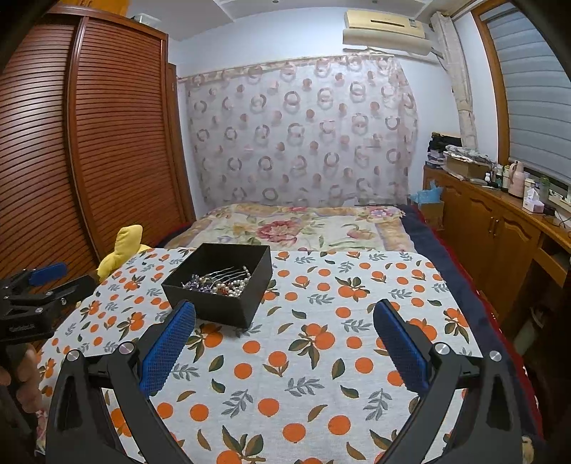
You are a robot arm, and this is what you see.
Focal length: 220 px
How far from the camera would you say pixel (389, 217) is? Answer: Relative to the camera, pixel (389, 217) sits at a depth of 1.245 m.
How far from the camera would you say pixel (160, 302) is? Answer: Relative to the camera, pixel (160, 302) sits at a depth of 0.322 m.
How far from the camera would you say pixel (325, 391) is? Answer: Relative to the camera, pixel (325, 391) sits at a depth of 0.182 m.
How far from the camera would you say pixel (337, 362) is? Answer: Relative to the camera, pixel (337, 362) sits at a depth of 0.213 m.
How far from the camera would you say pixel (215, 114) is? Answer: Relative to the camera, pixel (215, 114) sits at a depth of 1.911 m.
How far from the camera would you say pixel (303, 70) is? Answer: Relative to the camera, pixel (303, 70) sits at a depth of 1.623 m.
